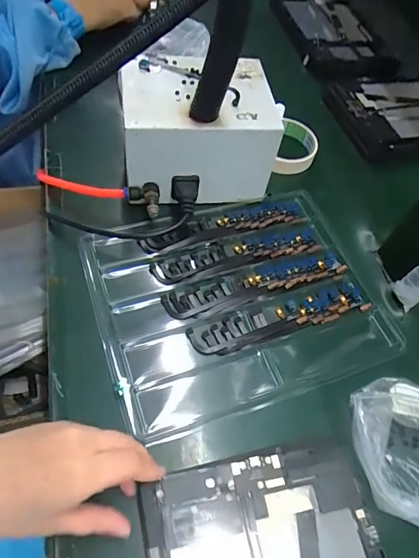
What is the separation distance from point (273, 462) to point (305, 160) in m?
0.36

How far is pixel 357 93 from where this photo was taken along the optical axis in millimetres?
608

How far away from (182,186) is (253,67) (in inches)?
6.10

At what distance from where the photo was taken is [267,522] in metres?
0.28

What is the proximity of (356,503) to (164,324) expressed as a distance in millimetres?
212

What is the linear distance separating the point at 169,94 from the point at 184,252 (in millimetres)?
162

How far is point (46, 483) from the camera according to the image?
0.24m

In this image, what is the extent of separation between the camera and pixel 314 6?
739 millimetres

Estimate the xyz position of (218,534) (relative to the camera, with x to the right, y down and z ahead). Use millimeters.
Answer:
(6, 173, 277)

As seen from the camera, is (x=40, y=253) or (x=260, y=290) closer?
(x=260, y=290)

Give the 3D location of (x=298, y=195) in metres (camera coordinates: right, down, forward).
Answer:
(0.106, -0.100, 0.489)

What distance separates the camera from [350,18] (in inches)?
28.53

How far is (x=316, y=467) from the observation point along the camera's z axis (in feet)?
1.01

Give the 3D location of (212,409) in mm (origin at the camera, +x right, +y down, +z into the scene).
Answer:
(3, 112, 348)

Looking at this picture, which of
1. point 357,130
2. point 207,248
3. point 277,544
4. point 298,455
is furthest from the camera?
point 357,130

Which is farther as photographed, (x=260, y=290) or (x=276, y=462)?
(x=260, y=290)

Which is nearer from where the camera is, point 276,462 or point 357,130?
point 276,462

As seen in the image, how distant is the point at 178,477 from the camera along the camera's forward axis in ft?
0.96

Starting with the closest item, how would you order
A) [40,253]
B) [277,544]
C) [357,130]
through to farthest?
[277,544] → [357,130] → [40,253]

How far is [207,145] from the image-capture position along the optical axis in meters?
0.41

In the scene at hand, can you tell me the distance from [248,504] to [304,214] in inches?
12.37

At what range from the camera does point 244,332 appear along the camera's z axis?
38.9 centimetres

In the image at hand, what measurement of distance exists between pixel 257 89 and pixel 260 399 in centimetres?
30.9
